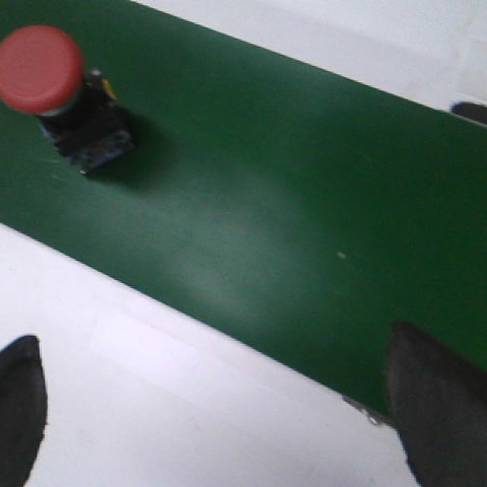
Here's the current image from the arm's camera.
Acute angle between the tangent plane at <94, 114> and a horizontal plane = 87°
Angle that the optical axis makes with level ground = 79°
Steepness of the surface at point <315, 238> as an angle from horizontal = 0°
